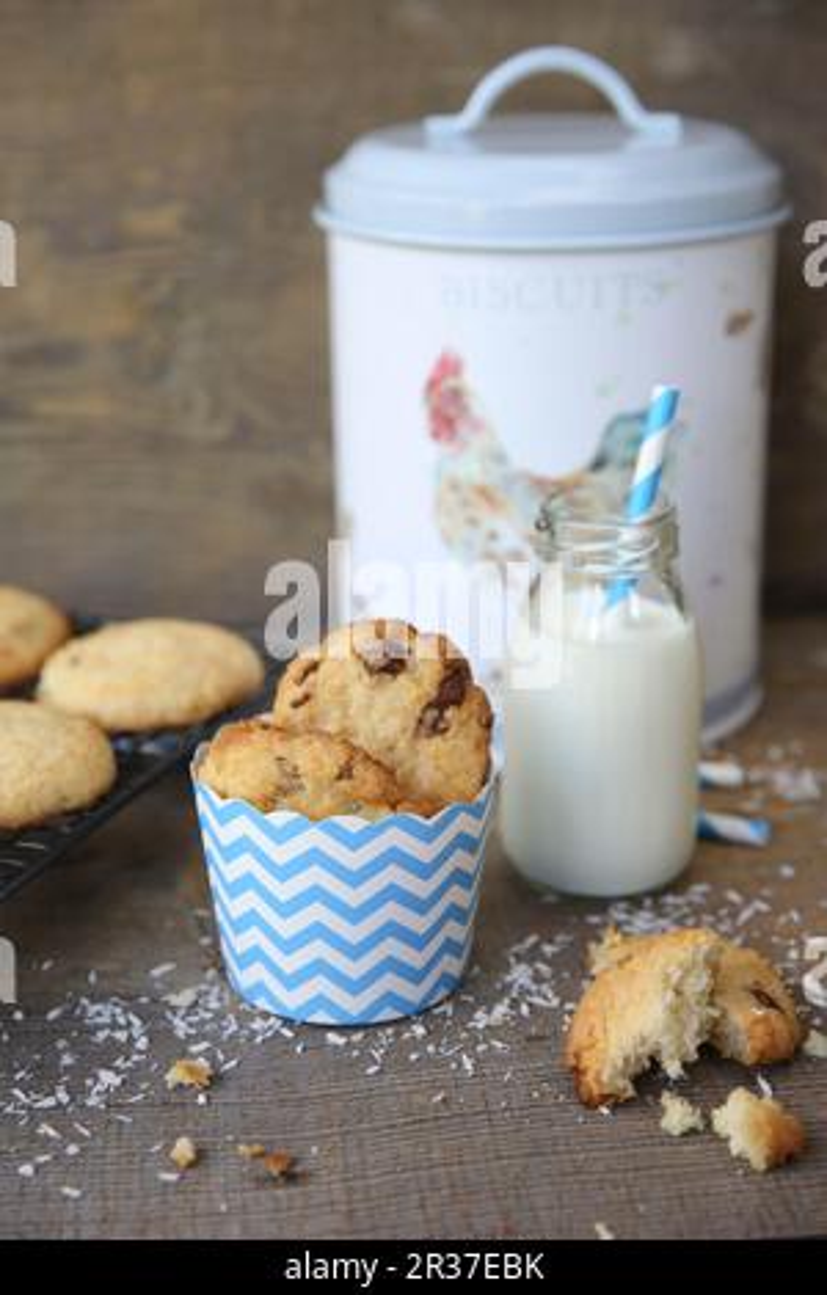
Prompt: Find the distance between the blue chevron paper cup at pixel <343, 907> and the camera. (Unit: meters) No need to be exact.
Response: Roughly 0.75 meters.

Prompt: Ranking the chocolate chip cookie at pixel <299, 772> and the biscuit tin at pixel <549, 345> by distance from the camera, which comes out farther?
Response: The more distant is the biscuit tin.

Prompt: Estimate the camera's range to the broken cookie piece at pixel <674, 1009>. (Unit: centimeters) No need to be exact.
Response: About 73 centimeters.

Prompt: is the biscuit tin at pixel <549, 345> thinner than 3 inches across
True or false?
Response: False.

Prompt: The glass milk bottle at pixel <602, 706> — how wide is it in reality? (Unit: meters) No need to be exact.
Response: About 0.06 meters.

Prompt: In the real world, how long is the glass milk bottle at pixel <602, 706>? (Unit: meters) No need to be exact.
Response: Approximately 0.12 meters.

